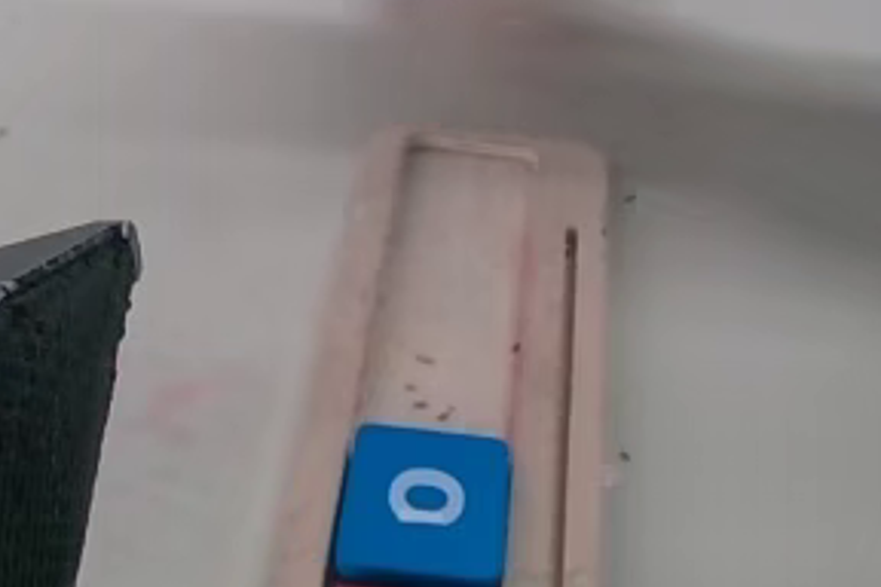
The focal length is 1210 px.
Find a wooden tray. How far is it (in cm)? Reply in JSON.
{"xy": [472, 239], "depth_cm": 27.7}
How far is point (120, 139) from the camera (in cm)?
28.9
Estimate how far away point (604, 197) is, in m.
0.29
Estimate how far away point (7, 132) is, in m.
0.29
